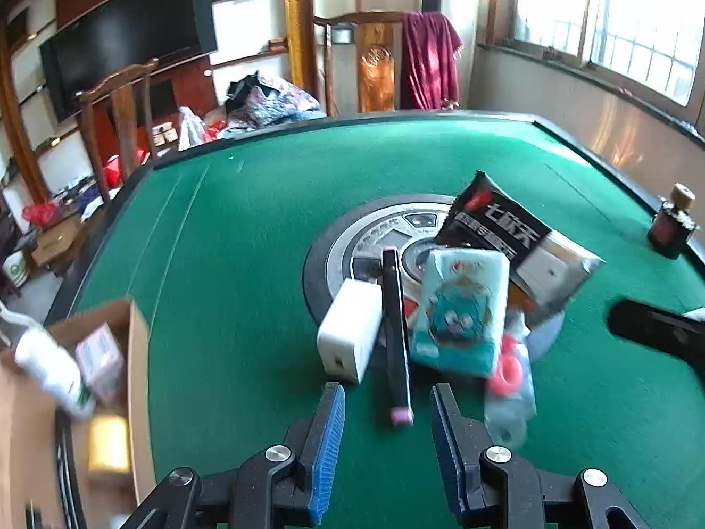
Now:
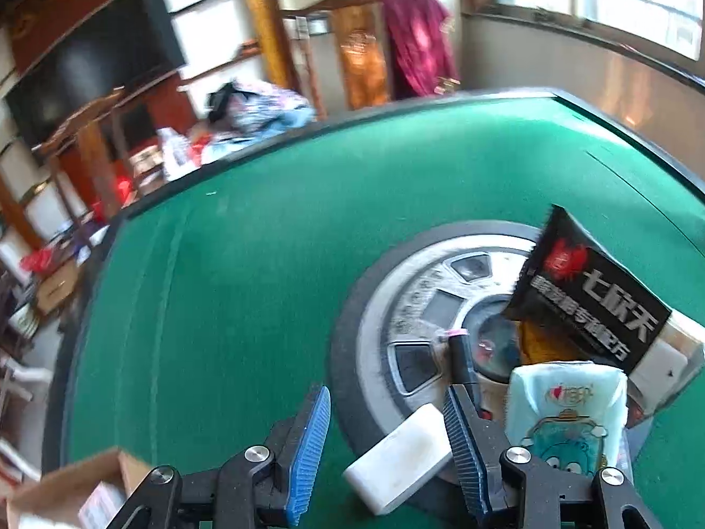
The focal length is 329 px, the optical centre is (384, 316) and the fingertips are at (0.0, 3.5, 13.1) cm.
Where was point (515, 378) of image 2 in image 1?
[430, 258]
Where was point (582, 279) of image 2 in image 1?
[485, 209]
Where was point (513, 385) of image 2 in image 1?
[428, 264]
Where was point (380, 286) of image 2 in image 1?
[352, 224]
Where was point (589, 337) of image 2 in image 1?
[487, 243]
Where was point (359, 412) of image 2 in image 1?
[321, 292]
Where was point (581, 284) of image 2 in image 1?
[485, 213]
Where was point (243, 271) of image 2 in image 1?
[249, 209]
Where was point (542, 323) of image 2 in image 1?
[458, 240]
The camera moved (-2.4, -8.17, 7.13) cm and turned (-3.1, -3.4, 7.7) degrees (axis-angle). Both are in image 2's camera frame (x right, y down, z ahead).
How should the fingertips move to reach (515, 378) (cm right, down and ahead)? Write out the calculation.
In image 1: (430, 258)
Lens distortion: small
Corrected for the turn = (430, 258) rotated by (3.1, 3.4, -7.7) degrees = (441, 232)
Parallax in y = 232 - 378 = -146 px
Pixels from centre = 232 - 316 = -84 px
Depth = (focal length * move down - pixels from centre * move ahead) / parallax = (329 * (-8.17) - (-84) * 7.13) / (-146) = (-2687.93 - (-598.92)) / (-146) = -2089.01 / (-146) = 14.3 cm
Right of the camera ~ 6.1 cm
Down from the camera ~ 2.9 cm
From the fingertips = (right, down, depth) - fingertips = (6.1, 2.9, 14.3) - (0.0, 3.5, 13.1) = (6.1, -0.6, 1.2) cm
Between the fingers? no
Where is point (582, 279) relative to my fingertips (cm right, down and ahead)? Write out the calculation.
In image 1: (485, 209)
Lens distortion: too large to triangulate
Depth by eye ~ 14.3 cm
Right of the camera ~ 10.0 cm
Down from the camera ~ -1.8 cm
From the fingertips = (right, down, depth) - fingertips = (10.0, -1.8, 14.3) - (0.0, 3.5, 13.1) = (10.0, -5.3, 1.2) cm
Between the fingers? no
